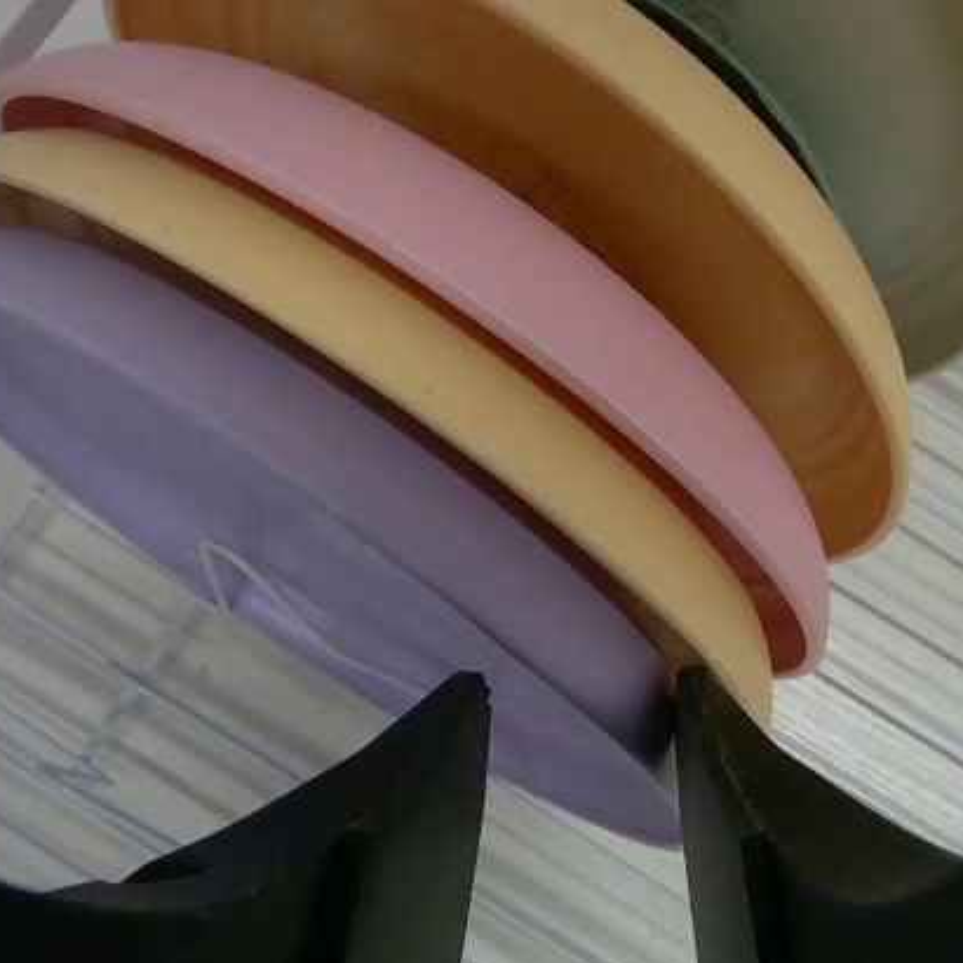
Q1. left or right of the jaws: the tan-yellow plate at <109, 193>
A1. left

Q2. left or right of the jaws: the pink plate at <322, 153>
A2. left

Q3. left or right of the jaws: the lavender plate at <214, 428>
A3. left

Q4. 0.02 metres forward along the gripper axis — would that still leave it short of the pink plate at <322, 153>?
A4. yep

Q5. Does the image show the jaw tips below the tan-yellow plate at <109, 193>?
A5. yep

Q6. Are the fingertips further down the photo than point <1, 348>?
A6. yep

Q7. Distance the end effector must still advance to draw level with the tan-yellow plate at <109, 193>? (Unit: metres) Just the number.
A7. 0.027

